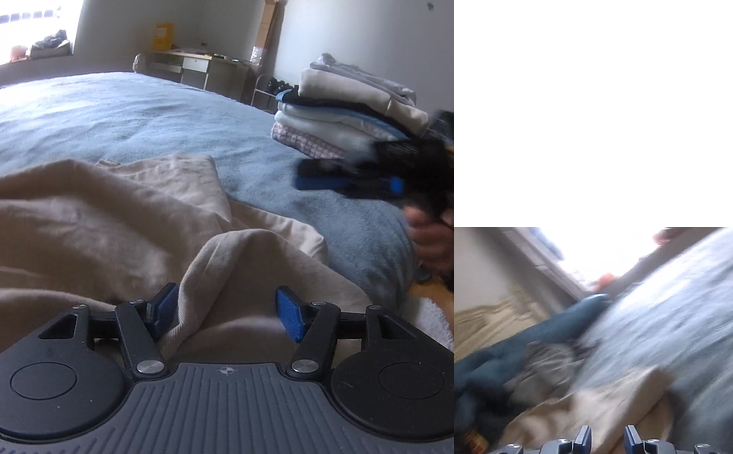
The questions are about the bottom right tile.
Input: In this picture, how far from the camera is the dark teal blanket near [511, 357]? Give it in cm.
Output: Around 110.5 centimetres.
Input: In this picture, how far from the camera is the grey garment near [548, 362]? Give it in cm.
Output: Around 85.6 centimetres.
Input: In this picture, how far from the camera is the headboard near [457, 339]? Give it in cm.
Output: Around 143.9 centimetres.
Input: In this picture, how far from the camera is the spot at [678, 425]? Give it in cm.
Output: Around 19.6 centimetres.
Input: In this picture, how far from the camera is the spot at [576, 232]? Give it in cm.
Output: Around 246.0 centimetres.
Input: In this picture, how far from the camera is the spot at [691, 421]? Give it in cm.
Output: Around 18.7 centimetres.
